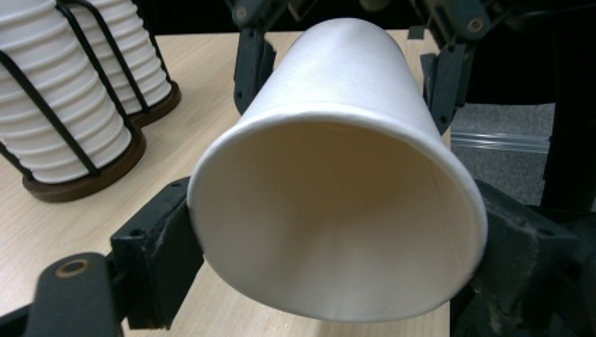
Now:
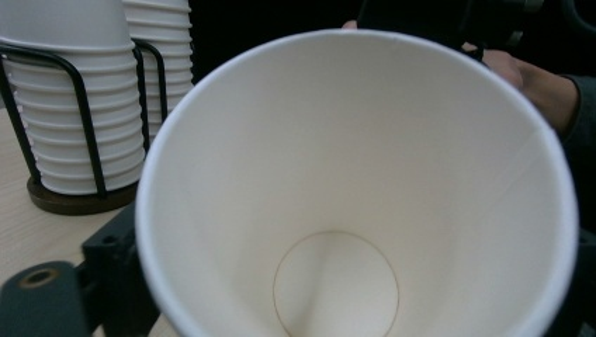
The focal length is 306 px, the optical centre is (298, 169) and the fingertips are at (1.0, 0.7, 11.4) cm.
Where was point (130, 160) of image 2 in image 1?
[108, 131]
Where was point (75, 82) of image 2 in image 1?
[5, 64]
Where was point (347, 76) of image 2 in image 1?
out of view
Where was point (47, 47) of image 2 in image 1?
out of view
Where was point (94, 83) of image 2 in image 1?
[28, 59]
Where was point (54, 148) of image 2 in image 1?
[26, 140]
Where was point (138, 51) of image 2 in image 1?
[65, 8]
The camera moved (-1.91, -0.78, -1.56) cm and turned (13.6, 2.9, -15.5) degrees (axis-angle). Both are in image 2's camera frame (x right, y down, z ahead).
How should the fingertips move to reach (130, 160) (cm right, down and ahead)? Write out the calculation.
Match in image 1: (108, 131)
Lens distortion: small
With the camera's turn undone = (108, 131) rotated by (-13.6, -2.9, 15.5) degrees = (98, 151)
Disparity in x = 98 - 130 = -32 px
Pixels from centre = 98 - 298 = -200 px
Depth = (focal length * move right - pixels from centre * move ahead) / disparity = (306 * (-1.91) - (-200) * (-1.56)) / (-32) = (-584.46 - 312) / (-32) = -896.46 / (-32) = 28.0 cm
Right of the camera = (x - centre x) * depth / focal length = (130 - 298) * 28.0 / 306 = -15.4 cm
Down from the camera = (y - centre y) * depth / focal length = (160 - 169) * 28.0 / 306 = -0.8 cm
From the fingertips = (right, down, depth) - fingertips = (-15.4, -0.8, 28.0) - (1.0, 0.7, 11.4) = (-16.4, -1.5, 16.6) cm
Between the fingers? no
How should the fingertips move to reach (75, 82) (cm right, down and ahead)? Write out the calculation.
Match in image 1: (5, 64)
Lens distortion: small
With the camera's turn undone = (5, 64) rotated by (-13.6, -2.9, 15.5) degrees = (28, 64)
Disparity in x = 28 - 75 = -47 px
Pixels from centre = 28 - 298 = -270 px
Depth = (focal length * move right - pixels from centre * move ahead) / disparity = (306 * (-1.91) - (-270) * (-1.56)) / (-47) = (-584.46 - 421.2) / (-47) = -1005.66 / (-47) = 21.4 cm
Right of the camera ~ -15.8 cm
Down from the camera ~ -6.1 cm
From the fingertips = (right, down, depth) - fingertips = (-15.8, -6.1, 21.4) - (1.0, 0.7, 11.4) = (-16.8, -6.8, 10.0) cm
Between the fingers? no
